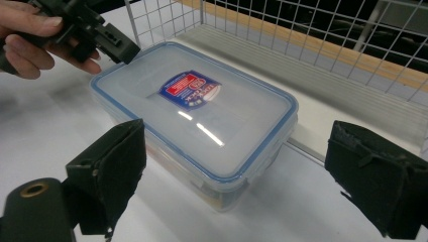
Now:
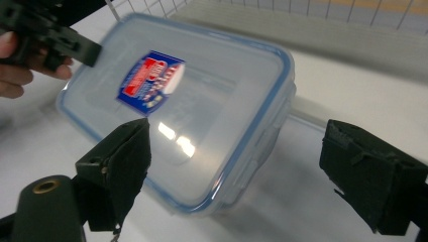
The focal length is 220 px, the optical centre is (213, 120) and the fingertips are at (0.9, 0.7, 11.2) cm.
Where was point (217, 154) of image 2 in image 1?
[241, 151]
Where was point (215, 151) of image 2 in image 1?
[239, 149]
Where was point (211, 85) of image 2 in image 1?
[237, 106]
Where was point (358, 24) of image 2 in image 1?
[338, 75]
